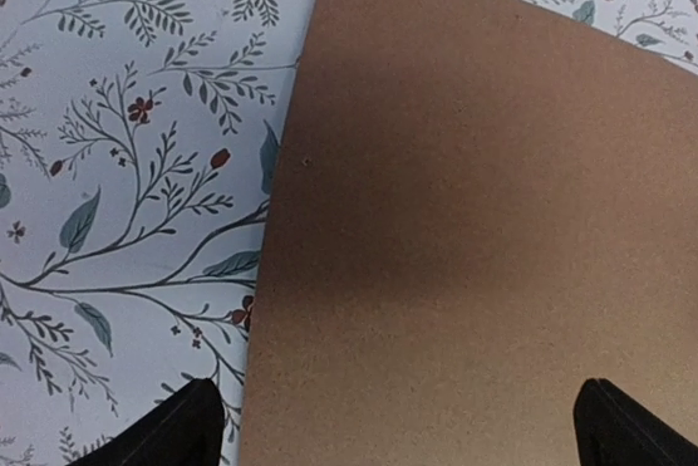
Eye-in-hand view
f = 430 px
measured fingertip distance to the brown board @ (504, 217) (millimetres): 124
